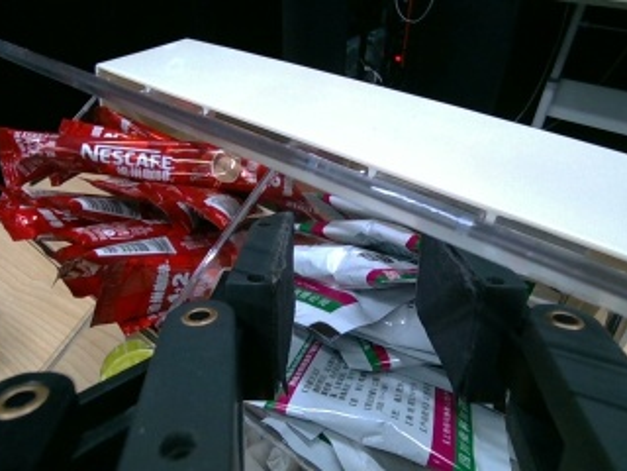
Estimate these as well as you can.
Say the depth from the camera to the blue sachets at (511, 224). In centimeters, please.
I don't see any blue sachets in this image.
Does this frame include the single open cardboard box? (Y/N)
N
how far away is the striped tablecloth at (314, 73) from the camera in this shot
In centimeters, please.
I can't tell, because I don't see any striped tablecloth.
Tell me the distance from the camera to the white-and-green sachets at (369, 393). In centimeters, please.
The depth is 13.9 cm.
